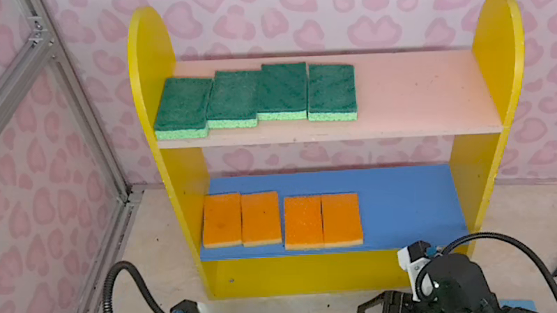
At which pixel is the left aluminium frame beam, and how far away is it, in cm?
(10, 88), 82.6 cm
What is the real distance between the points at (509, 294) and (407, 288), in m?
0.362
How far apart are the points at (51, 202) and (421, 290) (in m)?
0.734
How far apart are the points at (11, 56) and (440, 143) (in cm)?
84.1
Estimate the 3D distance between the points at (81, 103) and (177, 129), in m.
0.467
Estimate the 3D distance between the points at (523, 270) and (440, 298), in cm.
47.3
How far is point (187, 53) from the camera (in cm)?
101.1
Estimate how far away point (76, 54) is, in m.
1.006
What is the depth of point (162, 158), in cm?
74.3
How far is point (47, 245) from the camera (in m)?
0.988
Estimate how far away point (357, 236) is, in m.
0.935
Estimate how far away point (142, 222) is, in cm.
118.5
